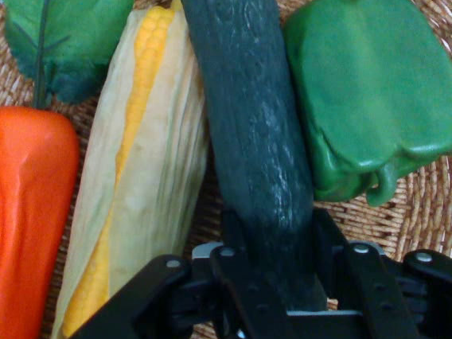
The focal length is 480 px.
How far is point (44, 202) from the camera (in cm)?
20.9
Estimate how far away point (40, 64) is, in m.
0.21
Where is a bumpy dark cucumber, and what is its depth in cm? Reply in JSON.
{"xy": [254, 119], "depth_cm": 18.1}
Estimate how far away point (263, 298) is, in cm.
11.6
